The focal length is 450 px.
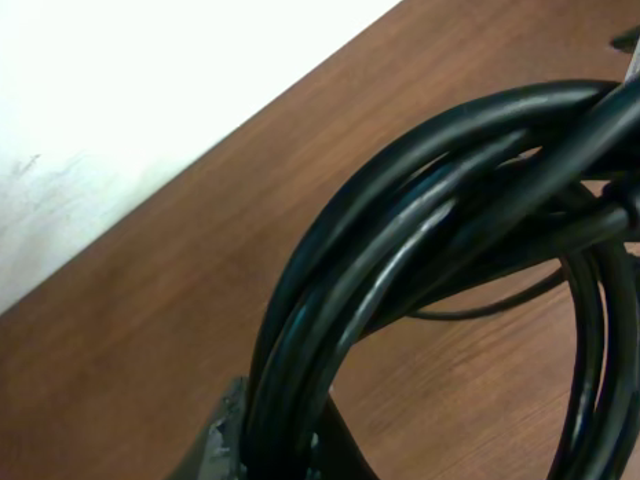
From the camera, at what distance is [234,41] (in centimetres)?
51.0

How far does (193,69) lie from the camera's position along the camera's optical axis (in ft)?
1.654

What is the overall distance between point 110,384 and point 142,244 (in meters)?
0.191

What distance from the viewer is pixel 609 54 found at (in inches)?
21.04

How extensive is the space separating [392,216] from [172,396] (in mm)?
537

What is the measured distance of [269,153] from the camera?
0.601 meters

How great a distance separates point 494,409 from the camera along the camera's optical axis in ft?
1.503

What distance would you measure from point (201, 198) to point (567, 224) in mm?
563

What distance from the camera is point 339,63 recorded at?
61.5 cm

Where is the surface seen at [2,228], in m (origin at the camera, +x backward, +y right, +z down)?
(-0.515, -0.390, -0.014)

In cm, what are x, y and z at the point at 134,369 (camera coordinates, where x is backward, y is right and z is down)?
(-55.8, -24.0, 16.7)

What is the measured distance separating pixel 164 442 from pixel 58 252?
0.992 feet

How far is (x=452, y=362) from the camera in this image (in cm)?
47.9

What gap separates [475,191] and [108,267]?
624 mm

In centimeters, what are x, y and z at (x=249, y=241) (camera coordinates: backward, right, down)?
(-57.2, -9.1, 0.2)

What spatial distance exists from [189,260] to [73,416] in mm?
255

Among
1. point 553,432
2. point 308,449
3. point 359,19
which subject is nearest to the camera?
point 308,449

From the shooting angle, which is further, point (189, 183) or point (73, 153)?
point (189, 183)

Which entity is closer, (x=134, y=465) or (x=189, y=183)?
(x=134, y=465)

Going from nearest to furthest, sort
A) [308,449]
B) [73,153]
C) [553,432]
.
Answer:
[308,449] < [553,432] < [73,153]

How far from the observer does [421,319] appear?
1.632ft

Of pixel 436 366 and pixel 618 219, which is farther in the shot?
pixel 436 366

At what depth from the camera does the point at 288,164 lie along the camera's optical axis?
0.590 metres
